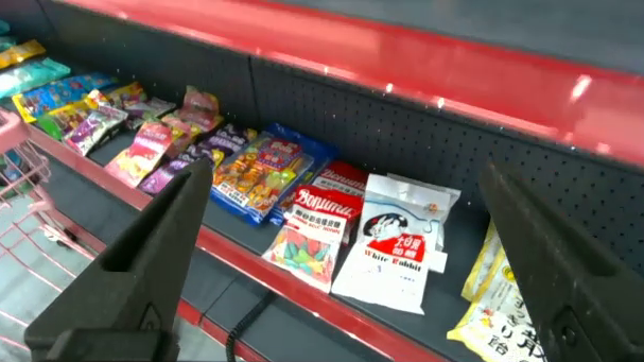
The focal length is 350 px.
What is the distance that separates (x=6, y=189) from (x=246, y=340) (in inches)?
24.12

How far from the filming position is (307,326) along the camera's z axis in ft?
2.96

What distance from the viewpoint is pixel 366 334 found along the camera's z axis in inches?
20.79

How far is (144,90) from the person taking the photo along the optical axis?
3.328 ft

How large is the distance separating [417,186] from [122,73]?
36.56 inches

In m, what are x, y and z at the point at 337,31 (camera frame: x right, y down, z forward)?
(0.011, -0.102, 0.237)

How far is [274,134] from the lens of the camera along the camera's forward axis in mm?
778

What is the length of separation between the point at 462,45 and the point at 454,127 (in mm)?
411

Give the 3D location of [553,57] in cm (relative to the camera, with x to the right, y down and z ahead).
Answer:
(12.3, -6.6, 18.6)

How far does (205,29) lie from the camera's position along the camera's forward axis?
291 millimetres

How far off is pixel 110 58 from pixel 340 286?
0.96 meters

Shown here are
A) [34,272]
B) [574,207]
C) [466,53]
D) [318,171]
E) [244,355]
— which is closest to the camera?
[466,53]

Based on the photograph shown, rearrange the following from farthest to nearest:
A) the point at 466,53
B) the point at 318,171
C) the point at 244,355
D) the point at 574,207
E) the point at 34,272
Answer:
the point at 34,272 → the point at 244,355 → the point at 318,171 → the point at 574,207 → the point at 466,53

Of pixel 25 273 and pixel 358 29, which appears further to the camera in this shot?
pixel 25 273

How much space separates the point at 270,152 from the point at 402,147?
0.27 meters

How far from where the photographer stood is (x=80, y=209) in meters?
1.21

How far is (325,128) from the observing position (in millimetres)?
739

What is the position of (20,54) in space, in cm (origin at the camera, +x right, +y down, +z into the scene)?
(-98.9, -41.6, 112.3)

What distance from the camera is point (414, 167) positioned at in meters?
0.69

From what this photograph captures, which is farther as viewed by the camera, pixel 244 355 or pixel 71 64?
pixel 71 64

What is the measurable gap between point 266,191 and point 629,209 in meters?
0.59

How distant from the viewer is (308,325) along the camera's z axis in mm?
902

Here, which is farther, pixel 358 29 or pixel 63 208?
pixel 63 208
